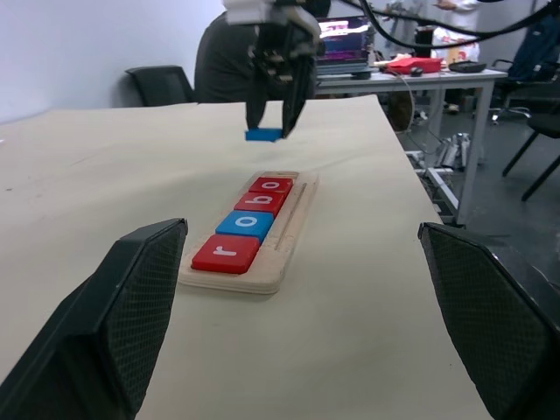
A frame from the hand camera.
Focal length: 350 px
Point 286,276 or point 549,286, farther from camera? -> point 286,276
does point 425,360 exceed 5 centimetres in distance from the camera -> Yes
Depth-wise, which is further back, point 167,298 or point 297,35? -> point 297,35
